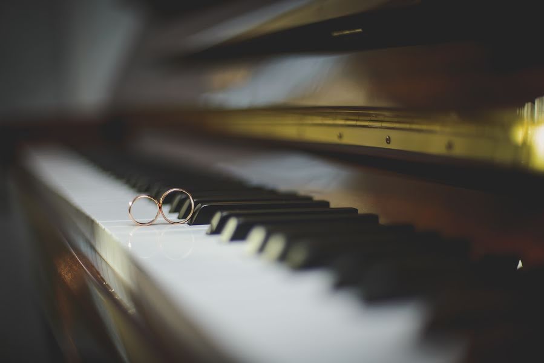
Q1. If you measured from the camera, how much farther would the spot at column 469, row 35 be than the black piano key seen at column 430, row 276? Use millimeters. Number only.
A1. 120

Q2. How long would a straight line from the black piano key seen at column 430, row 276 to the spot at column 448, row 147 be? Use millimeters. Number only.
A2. 112

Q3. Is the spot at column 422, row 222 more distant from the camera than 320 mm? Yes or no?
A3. Yes.

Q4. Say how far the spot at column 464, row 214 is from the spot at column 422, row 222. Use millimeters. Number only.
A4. 33

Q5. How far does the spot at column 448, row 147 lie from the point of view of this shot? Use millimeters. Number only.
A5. 482

